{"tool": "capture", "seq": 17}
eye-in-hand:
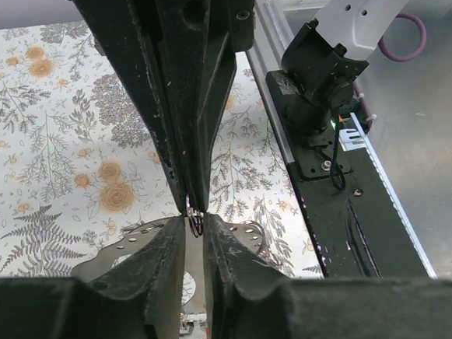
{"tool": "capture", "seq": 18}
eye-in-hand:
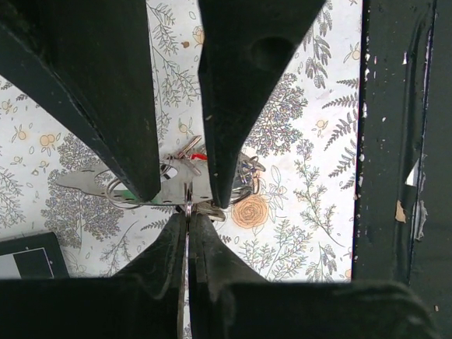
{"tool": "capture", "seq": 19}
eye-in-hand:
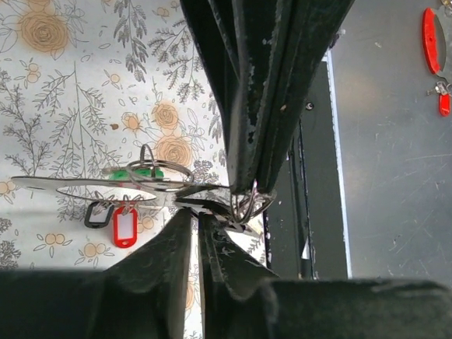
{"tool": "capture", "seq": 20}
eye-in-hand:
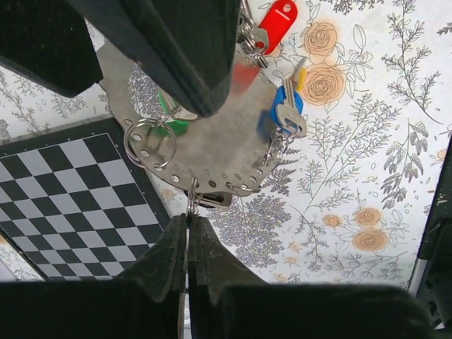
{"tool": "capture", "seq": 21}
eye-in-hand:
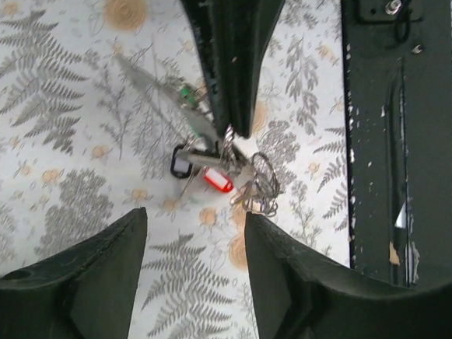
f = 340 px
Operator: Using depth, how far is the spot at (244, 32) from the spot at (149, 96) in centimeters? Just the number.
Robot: 27.5
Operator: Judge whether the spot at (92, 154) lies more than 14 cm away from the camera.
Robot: yes
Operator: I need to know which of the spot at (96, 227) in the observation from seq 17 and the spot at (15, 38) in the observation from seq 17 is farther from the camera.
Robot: spot at (15, 38) in the observation from seq 17
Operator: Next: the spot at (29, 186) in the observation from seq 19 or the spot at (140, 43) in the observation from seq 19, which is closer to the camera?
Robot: spot at (29, 186) in the observation from seq 19
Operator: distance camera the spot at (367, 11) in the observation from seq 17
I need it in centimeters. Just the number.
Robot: 34.9
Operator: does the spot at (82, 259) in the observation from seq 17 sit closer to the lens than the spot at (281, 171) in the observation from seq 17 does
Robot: yes
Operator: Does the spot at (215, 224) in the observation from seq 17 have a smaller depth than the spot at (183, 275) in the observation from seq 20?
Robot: no
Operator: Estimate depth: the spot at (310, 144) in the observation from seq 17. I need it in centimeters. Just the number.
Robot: 48.0
